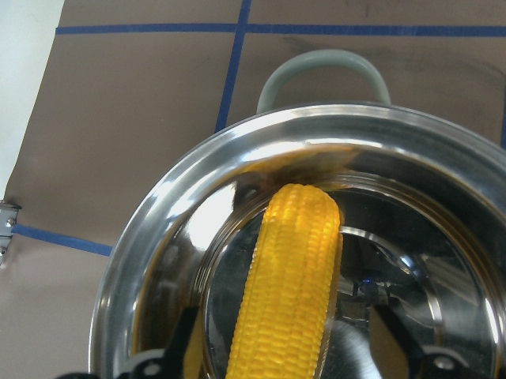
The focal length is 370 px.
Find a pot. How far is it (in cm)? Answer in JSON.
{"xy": [415, 181], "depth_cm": 19.5}
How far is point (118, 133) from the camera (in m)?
0.374
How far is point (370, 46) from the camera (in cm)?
32.0
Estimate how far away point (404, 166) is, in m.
0.187
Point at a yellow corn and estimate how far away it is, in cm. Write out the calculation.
Pixel: (278, 333)
Edge pixels: (248, 277), (329, 295)
Size in the image = √((329 − 248)² + (295 − 277)²) = 83 px
Real size ≈ 4.8 cm
Distance from the camera = focal length × real size ÷ size in the image = 370 × 4.8 ÷ 83 = 21.4 cm
